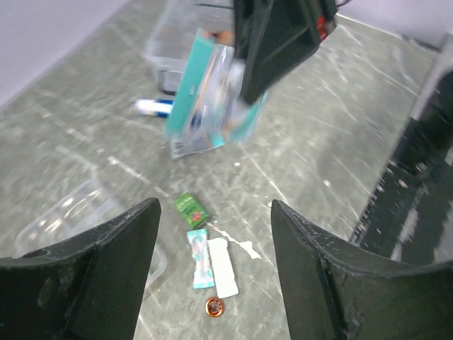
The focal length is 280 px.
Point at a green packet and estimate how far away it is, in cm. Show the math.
Position in the image: (195, 215)
Edge pixels: (180, 195), (201, 224)
Apparent size = sqrt((201 - 180)**2 + (224 - 195)**2) = 36 px
Actual size ~ 6.0 cm
Depth = focal length * actual size / apparent size = 280 * 6.0 / 36 = 46.7 cm
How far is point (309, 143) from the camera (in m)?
0.515
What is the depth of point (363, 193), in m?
0.470
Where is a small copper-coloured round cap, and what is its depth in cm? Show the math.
Position in the image: (214, 304)
Edge pixels: (205, 307), (223, 307)
Apparent size = 223 - 205 = 18 px
Actual size ~ 2.5 cm
Depth = focal length * actual size / apparent size = 280 * 2.5 / 18 = 38.9 cm
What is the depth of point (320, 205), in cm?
46.2
